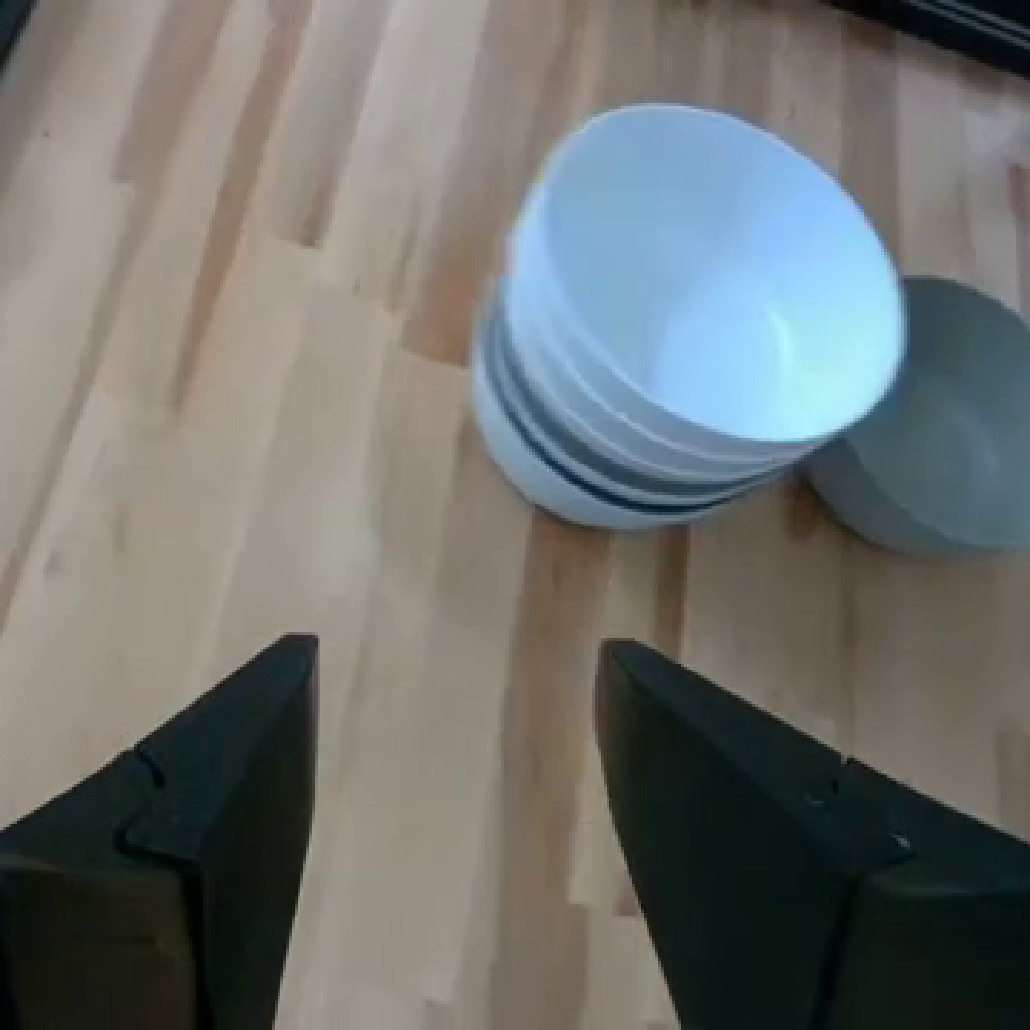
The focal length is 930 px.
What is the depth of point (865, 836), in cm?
6.3
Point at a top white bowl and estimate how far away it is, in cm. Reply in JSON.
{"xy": [705, 258], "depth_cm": 39.9}
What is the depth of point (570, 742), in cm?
43.7
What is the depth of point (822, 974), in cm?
6.3
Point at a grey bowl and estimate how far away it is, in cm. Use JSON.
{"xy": [959, 473], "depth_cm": 53.4}
